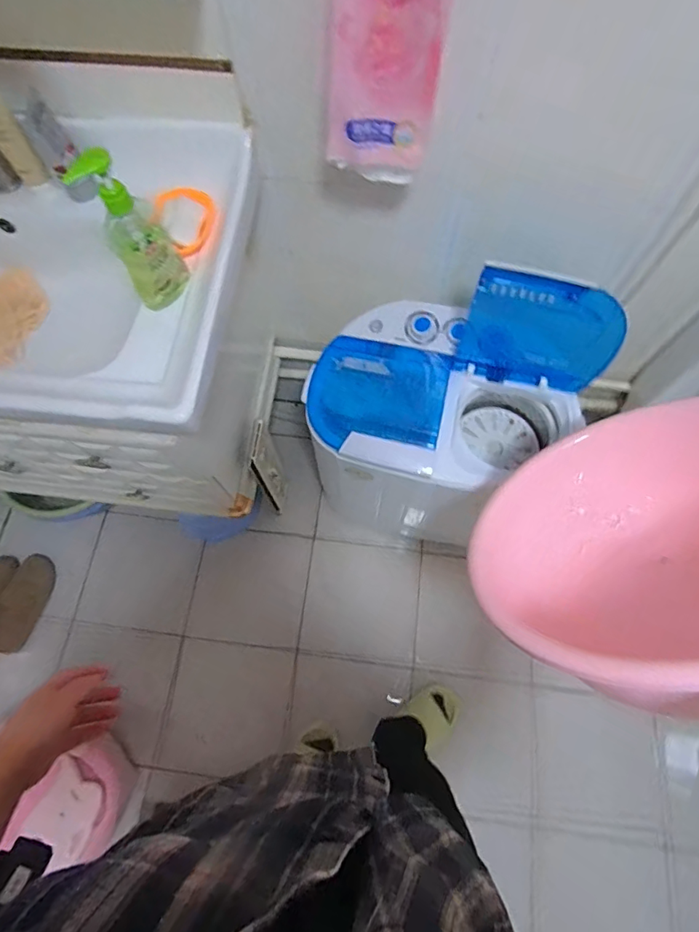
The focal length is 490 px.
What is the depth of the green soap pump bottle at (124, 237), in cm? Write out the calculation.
Opposite edges: (79, 154), (175, 301)
Physical size: about 21.6 cm
Apparent size = sqrt((175 - 79)^2 + (301 - 154)^2) = 176 px
Distance from the camera = focal length * physical size / apparent size = 490 * 21.6 / 176 = 60.1 cm
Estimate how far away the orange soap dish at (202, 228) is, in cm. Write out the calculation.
Opposite edges: (185, 187), (185, 259)
Physical size: about 10.4 cm
Apparent size = 259 - 187 = 72 px
Distance from the camera = focal length * physical size / apparent size = 490 * 10.4 / 72 = 70.8 cm
